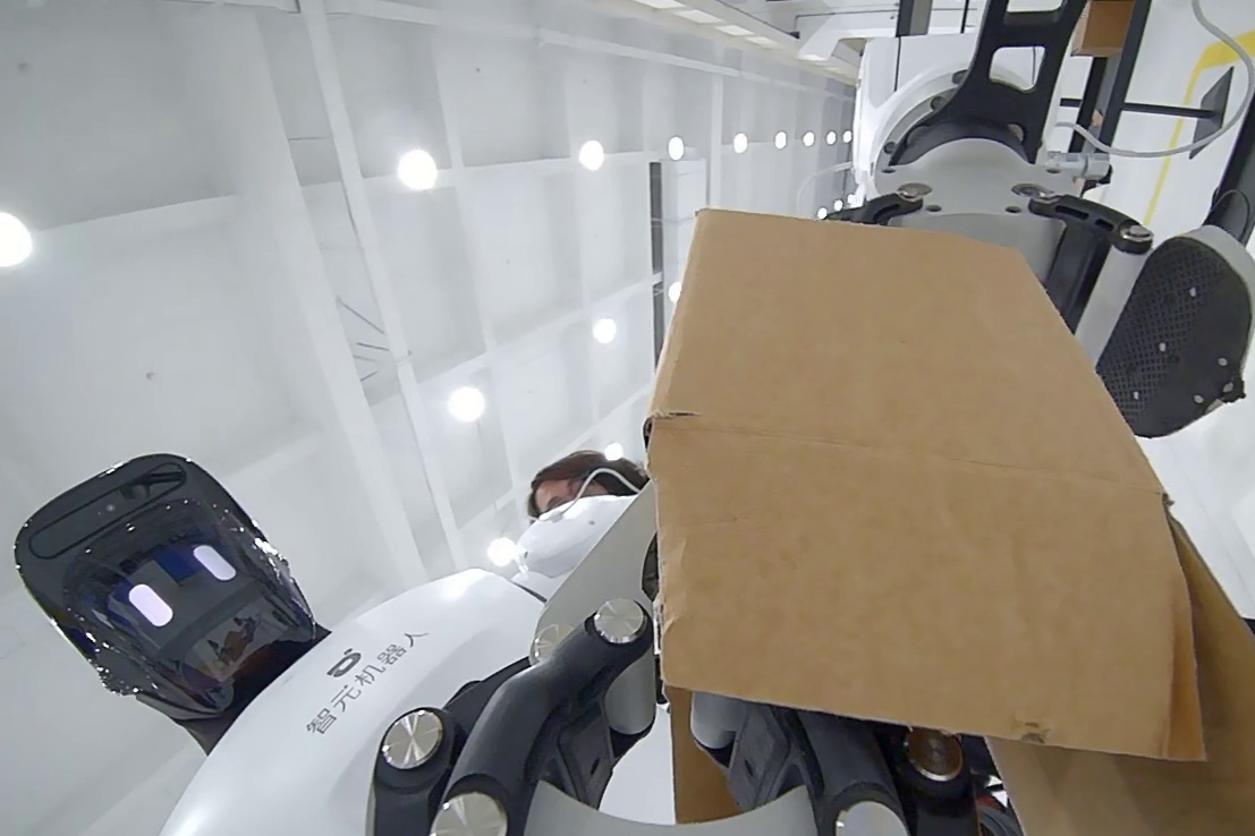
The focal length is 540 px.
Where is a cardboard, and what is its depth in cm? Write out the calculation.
Location: (919, 505)
Edges: (650, 443), (1163, 511)
Apparent span = sqrt((1163 - 650)^2 + (511 - 443)^2) = 517 px
Actual span: about 7.1 cm
Distance from the camera = focal length * actual span / apparent span = 540 * 7.1 / 517 = 7.4 cm
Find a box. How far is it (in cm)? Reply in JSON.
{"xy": [854, 390], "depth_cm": 8.0}
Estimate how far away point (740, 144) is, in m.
5.699
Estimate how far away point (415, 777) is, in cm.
7.2
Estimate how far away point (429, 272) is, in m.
3.695
